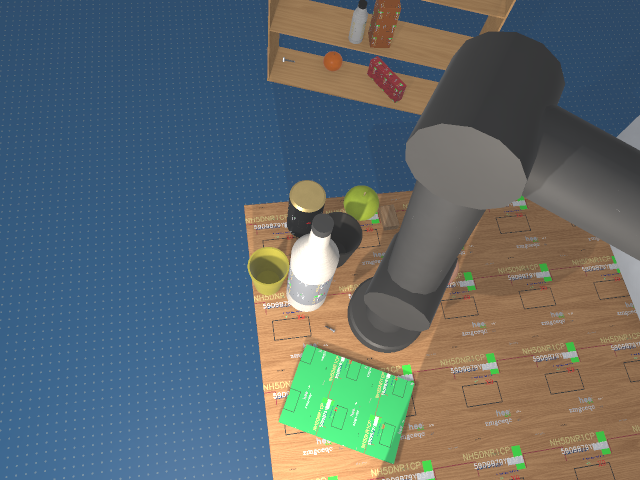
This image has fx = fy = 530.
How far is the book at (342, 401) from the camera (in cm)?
91.2
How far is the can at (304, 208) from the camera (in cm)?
96.6
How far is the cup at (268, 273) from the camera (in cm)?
94.7
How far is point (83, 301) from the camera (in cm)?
172.5
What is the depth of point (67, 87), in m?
2.055
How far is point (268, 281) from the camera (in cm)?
100.8
